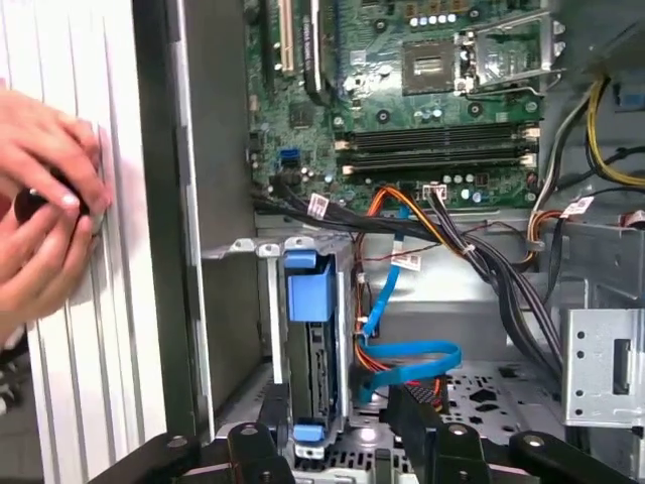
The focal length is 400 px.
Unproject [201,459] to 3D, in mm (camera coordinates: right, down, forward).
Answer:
(-31, 55, 103)

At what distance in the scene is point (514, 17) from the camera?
31.2 centimetres

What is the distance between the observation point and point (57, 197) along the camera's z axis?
0.36m

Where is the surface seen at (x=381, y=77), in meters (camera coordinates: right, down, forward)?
(0.053, -0.145, 0.341)

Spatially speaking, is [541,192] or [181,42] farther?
[541,192]

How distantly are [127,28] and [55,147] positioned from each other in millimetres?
142

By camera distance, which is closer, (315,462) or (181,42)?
(181,42)

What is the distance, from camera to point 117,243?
0.43 m

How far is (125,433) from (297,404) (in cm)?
31.9

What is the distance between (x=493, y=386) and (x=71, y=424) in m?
0.47

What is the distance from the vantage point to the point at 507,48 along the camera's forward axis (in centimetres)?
31.9

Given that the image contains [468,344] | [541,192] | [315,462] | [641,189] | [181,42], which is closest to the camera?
[181,42]

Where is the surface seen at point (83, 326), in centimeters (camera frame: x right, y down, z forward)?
(-26.7, 9.0, 44.7)

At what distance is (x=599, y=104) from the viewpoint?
32.0 cm

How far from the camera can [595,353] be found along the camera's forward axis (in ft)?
0.64

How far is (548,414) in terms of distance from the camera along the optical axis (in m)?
0.29

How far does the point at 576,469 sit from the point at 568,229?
212mm

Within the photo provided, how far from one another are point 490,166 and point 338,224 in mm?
140

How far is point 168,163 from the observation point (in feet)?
0.71

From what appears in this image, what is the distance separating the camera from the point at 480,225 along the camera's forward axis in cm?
34.5

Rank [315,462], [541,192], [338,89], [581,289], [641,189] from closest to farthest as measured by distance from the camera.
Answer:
[315,462] < [581,289] < [641,189] < [541,192] < [338,89]

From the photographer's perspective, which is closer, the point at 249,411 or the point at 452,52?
the point at 249,411

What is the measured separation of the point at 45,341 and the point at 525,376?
51.2 cm
